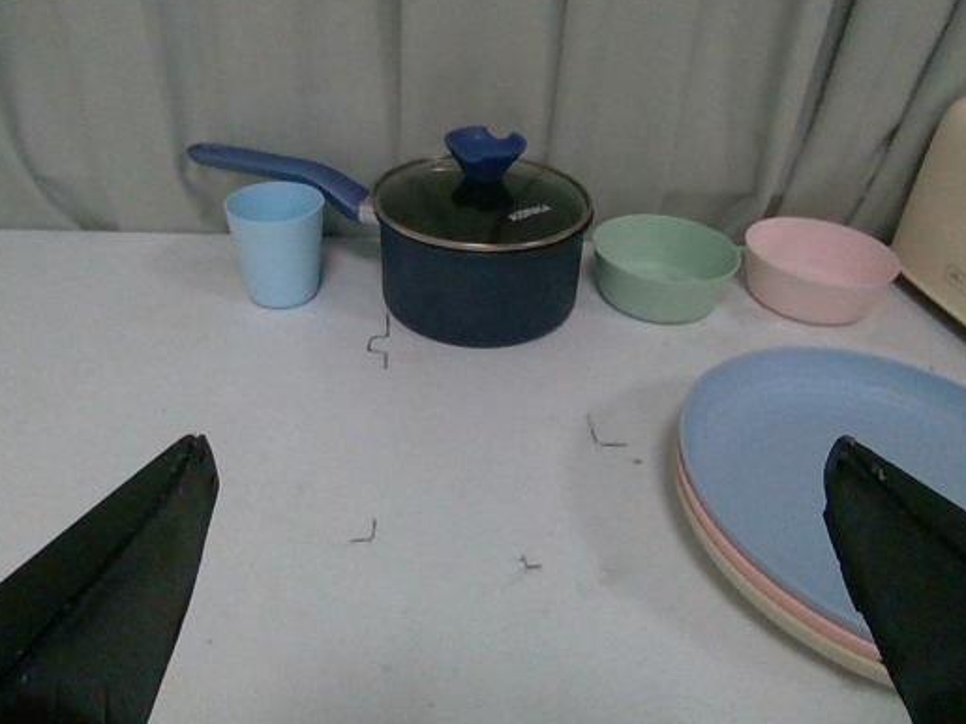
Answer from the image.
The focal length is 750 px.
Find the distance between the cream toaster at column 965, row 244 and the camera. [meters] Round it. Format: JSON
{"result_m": 0.58}

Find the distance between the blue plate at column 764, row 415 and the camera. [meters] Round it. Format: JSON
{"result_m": 0.47}

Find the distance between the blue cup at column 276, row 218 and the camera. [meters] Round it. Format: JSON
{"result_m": 0.61}

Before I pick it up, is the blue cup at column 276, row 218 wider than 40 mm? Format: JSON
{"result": true}

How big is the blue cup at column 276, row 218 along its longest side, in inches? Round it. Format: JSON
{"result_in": 4}

